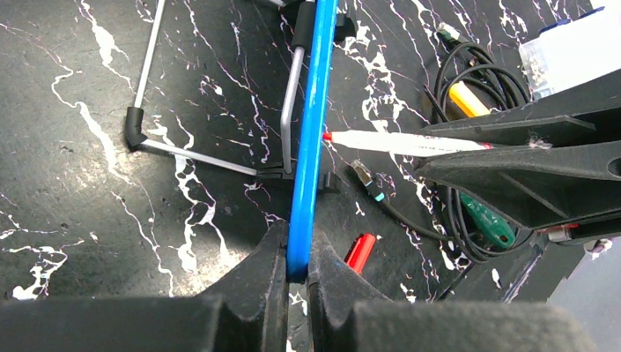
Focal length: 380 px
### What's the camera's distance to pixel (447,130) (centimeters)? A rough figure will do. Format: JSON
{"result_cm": 19}

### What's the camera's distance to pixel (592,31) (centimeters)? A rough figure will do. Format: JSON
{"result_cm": 50}

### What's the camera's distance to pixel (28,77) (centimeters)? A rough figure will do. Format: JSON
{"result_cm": 24}

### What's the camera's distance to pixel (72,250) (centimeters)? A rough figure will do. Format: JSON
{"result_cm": 24}

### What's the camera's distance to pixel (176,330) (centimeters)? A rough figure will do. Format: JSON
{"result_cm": 4}

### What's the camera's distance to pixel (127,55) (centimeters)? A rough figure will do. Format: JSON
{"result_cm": 27}

